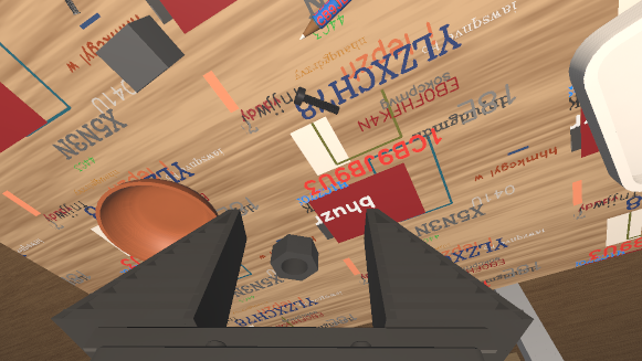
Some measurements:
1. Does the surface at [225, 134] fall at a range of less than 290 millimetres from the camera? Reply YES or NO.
YES
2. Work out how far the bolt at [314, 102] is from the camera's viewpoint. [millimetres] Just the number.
196
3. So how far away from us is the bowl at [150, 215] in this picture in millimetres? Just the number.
262
